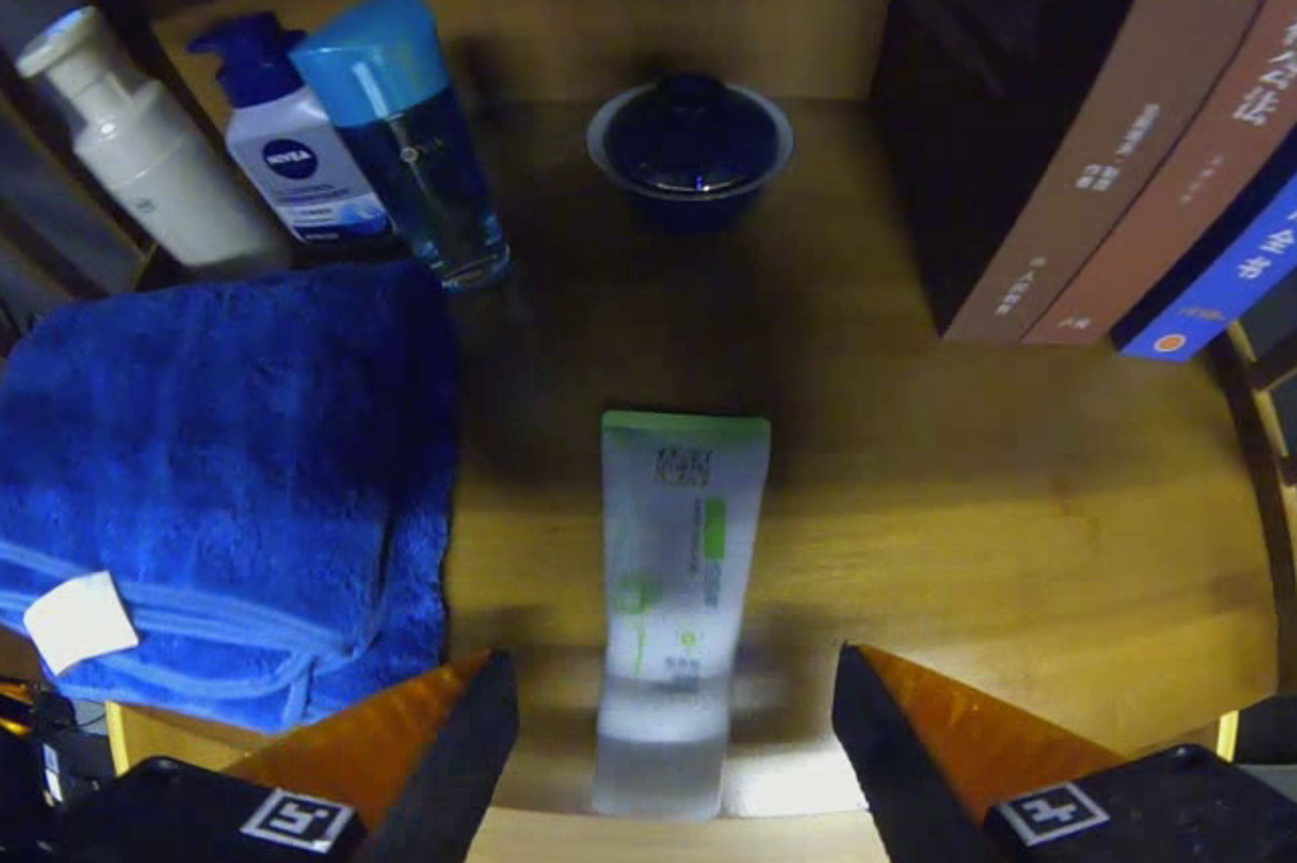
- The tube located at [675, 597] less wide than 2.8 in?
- yes
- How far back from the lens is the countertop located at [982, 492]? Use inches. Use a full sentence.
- From where the picture was taken, the countertop located at [982, 492] is about 8 in away.
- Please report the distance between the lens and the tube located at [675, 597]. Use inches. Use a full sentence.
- Measured from the camera, the tube located at [675, 597] is 7 in away.
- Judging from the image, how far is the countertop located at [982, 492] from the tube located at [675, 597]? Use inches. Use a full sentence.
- The distance of the countertop located at [982, 492] from the tube located at [675, 597] is about 5 in.
